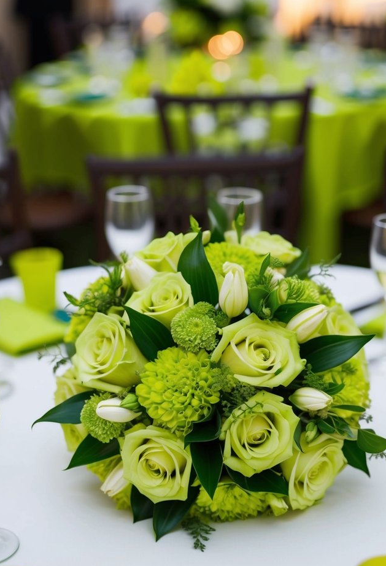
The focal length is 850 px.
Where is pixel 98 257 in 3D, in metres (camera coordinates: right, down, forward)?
(-0.23, -0.06, 2.03)

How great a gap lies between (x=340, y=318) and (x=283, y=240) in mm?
154

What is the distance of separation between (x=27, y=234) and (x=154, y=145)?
3.62ft

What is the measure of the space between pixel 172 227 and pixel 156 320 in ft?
3.46

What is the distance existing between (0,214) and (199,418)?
94.9 inches

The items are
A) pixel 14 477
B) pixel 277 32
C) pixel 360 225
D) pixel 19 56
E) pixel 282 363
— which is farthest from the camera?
pixel 19 56

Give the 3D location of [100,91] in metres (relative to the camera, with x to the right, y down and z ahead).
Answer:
(-0.38, -0.79, 3.49)

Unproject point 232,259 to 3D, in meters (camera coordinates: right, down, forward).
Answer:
(0.05, -0.03, 1.00)

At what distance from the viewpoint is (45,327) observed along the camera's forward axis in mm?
1446

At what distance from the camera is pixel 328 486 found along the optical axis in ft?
3.09

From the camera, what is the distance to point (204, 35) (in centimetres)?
411

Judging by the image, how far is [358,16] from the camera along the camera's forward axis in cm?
675

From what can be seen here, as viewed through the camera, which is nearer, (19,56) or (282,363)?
(282,363)

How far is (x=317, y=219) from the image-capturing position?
313 centimetres

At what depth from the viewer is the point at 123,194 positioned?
5.03 feet

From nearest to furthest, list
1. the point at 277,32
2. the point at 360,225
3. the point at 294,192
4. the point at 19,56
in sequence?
the point at 294,192 < the point at 360,225 < the point at 277,32 < the point at 19,56

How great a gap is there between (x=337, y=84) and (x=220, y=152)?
89 cm

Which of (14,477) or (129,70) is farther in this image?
(129,70)

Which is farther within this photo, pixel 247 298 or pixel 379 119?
pixel 379 119

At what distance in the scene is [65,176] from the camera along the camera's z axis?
3.50 m

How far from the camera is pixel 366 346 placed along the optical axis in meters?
1.42

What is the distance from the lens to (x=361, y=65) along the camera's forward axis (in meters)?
4.22

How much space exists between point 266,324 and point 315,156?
2.31m
